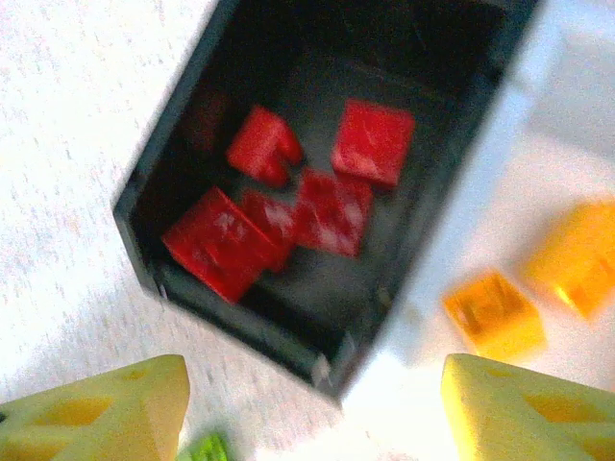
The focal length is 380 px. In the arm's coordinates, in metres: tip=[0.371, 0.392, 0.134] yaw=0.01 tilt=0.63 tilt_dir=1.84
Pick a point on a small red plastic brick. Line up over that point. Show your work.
Small red plastic brick: at (375, 134)
Spot straight below the gripper: (337, 346)
Gap right in the picture ≈ 0.017 m
Gap up in the picture ≈ 0.092 m
Picture right, in the arm's axes = (cos(yaw), sin(yaw)) = (cos(0.01), sin(0.01)) = (1.000, 0.010)
Picture up, in the arm's axes = (-sin(yaw), cos(yaw)) = (-0.010, 1.000)
Move = gap right × picture right + gap up × picture up = 0.017 × (1.000, 0.010) + 0.092 × (-0.010, 1.000) = (0.016, 0.092) m
Goal = tip + move = (0.371, 0.392) + (0.016, 0.092) = (0.387, 0.484) m
Distance to move = √(0.016² + 0.092²) = 0.093 m
Lined up already (within 0.02 m)? 0.093 ≥ 0.02, so no
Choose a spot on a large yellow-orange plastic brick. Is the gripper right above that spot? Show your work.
Large yellow-orange plastic brick: at (496, 319)
Spot straight below the gripper: (337, 346)
Gap right in the picture ≈ 0.067 m
Gap up in the picture ≈ 0.006 m
Picture right, in the arm's axes = (cos(yaw), sin(yaw)) = (cos(0.01), sin(0.01)) = (1.000, 0.010)
Picture up, in the arm's axes = (-sin(yaw), cos(yaw)) = (-0.010, 1.000)
Move = gap right × picture right + gap up × picture up = 0.067 × (1.000, 0.010) + 0.006 × (-0.010, 1.000) = (0.067, 0.007) m
Goal = tip + move = (0.371, 0.392) + (0.067, 0.007) = (0.438, 0.399) m
Distance to move = √(0.067² + 0.007²) = 0.067 m
Lined up (within 0.02 m)? 0.067 ≥ 0.02, so no
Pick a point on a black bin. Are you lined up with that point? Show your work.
Black bin: at (430, 58)
Spot straight below the gripper: (337, 346)
Gap right in the picture ≈ 0.044 m
Gap up in the picture ≈ 0.131 m
Picture right, in the arm's axes = (cos(yaw), sin(yaw)) = (cos(0.01), sin(0.01)) = (1.000, 0.010)
Picture up, in the arm's axes = (-sin(yaw), cos(yaw)) = (-0.010, 1.000)
Move = gap right × picture right + gap up × picture up = 0.044 × (1.000, 0.010) + 0.131 × (-0.010, 1.000) = (0.043, 0.131) m
Goal = tip + move = (0.371, 0.392) + (0.043, 0.131) = (0.414, 0.523) m
Distance to move = √(0.043² + 0.131²) = 0.138 m
Lined up (within 0.02 m)? 0.138 ≥ 0.02, so no
